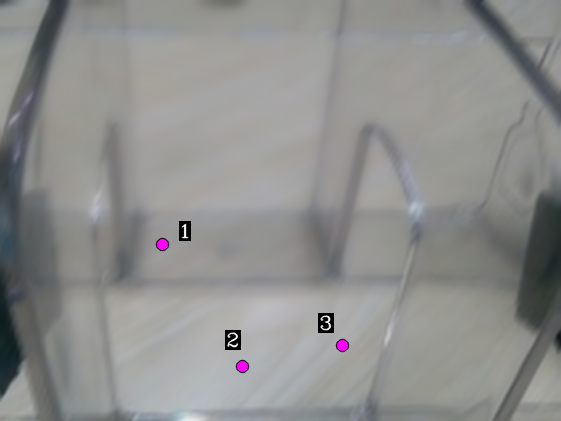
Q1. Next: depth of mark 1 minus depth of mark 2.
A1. Taking mark 2 as the reference, mark 1 is farther away by 4.1 cm.

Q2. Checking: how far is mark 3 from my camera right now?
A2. From where the picture was taken, mark 3 is about 20.6 cm away.

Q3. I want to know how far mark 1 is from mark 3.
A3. Between mark 1 and mark 3, the distance is 8.3 cm.

